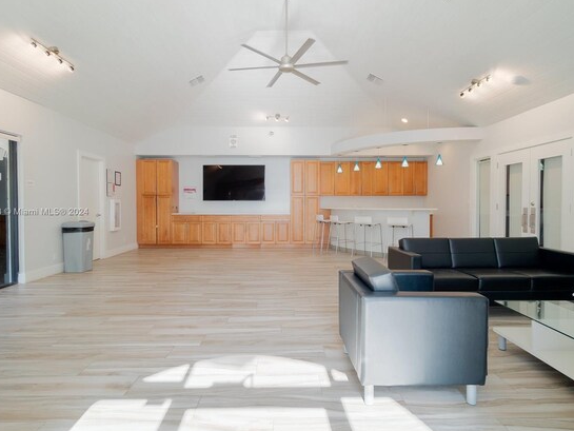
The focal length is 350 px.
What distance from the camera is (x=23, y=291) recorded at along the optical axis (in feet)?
16.0

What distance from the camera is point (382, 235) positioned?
26.4ft

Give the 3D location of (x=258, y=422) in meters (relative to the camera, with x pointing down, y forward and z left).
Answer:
(1.14, 1.95, 0.16)

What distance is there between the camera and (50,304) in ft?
13.9

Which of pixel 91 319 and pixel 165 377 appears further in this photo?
pixel 91 319

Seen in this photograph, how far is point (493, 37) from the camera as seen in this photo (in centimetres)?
442

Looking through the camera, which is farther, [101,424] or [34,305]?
[34,305]

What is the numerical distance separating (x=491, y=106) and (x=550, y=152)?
1329mm

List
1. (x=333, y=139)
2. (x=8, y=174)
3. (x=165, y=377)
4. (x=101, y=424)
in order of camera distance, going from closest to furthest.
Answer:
1. (x=101, y=424)
2. (x=165, y=377)
3. (x=8, y=174)
4. (x=333, y=139)

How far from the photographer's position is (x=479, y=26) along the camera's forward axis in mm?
4319

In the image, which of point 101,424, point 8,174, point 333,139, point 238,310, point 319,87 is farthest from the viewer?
point 333,139

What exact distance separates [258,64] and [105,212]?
4.62 metres

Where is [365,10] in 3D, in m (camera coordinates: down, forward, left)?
(-2.86, 4.84, -1.10)

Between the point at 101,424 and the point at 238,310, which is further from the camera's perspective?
the point at 238,310

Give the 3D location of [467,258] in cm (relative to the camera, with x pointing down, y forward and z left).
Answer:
(54, 431, -223)

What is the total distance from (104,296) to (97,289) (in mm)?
505

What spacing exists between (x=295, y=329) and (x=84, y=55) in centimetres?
460

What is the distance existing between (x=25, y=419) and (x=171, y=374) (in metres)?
0.82

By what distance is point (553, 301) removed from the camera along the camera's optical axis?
2.94 m

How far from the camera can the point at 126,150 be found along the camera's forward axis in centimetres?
891

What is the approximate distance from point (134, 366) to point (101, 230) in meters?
5.93

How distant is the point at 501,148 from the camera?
254 inches

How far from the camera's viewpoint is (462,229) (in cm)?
780
